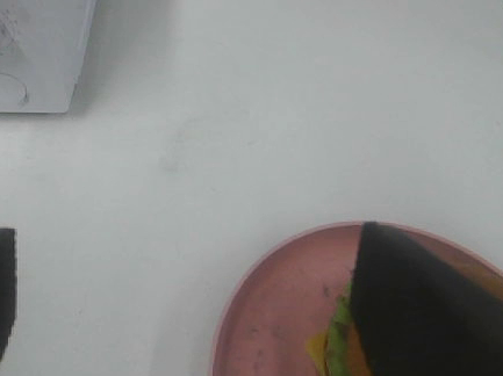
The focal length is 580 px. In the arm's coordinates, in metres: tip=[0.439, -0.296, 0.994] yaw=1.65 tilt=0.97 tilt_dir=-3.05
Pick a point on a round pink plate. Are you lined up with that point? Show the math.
Round pink plate: at (272, 326)
Where the gripper would land if lowered vertically: below the image
Error right in the image ≈ 0.056 m
Error up in the image ≈ 0.057 m
Image right, in the arm's axes = (cos(yaw), sin(yaw)) = (cos(1.65), sin(1.65)) = (-0.079, 0.997)
Image up, in the arm's axes = (-sin(yaw), cos(yaw)) = (-0.997, -0.079)
Move = error right × image right + error up × image up = 0.056 × (-0.079, 0.997) + 0.057 × (-0.997, -0.079) = (-0.061, 0.051) m
Goal = tip + move = (0.439, -0.296) + (-0.061, 0.051) = (0.378, -0.245) m
Length of the move = √((-0.061)² + 0.051²) = 0.080 m
Lined up (within 0.02 m)? 0.080 ≥ 0.02, so no
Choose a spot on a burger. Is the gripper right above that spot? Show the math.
Burger: at (338, 363)
Where the gripper would land if lowered vertically: below the image
Error right in the image ≈ 0.078 m
Error up in the image ≈ 0.023 m
Image right, in the arm's axes = (cos(yaw), sin(yaw)) = (cos(1.65), sin(1.65)) = (-0.079, 0.997)
Image up, in the arm's axes = (-sin(yaw), cos(yaw)) = (-0.997, -0.079)
Move = error right × image right + error up × image up = 0.078 × (-0.079, 0.997) + 0.023 × (-0.997, -0.079) = (-0.029, 0.076) m
Goal = tip + move = (0.439, -0.296) + (-0.029, 0.076) = (0.410, -0.220) m
Length of the move = √((-0.029)² + 0.076²) = 0.081 m
Lined up (within 0.02 m)? 0.081 ≥ 0.02, so no
